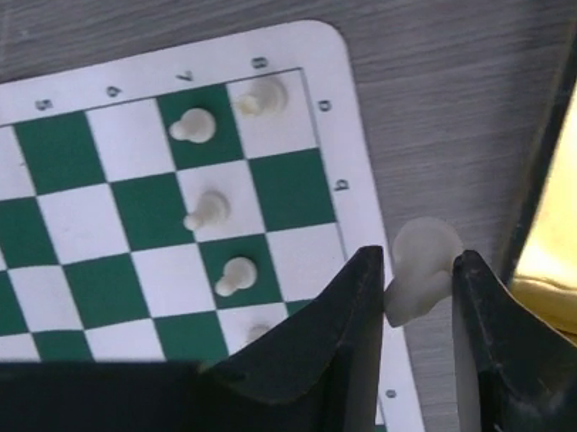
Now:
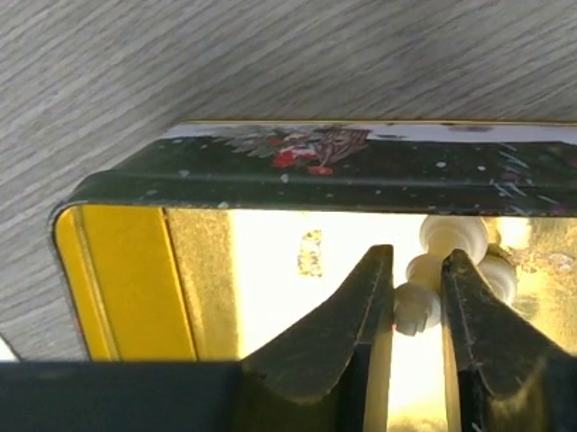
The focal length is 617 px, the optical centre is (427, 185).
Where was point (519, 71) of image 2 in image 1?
out of view
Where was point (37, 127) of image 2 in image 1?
out of view
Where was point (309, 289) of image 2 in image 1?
out of view
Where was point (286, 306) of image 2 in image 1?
out of view
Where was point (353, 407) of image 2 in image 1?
on the gripper
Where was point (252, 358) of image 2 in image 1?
on the gripper
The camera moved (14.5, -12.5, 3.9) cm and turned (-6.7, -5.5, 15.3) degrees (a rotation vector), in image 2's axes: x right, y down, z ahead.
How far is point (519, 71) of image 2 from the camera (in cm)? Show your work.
In image 1: out of view, so can't triangulate
Depth ≈ 17.2 cm
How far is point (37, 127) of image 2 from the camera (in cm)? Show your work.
In image 1: out of view, so can't triangulate
Depth ≈ 19.8 cm
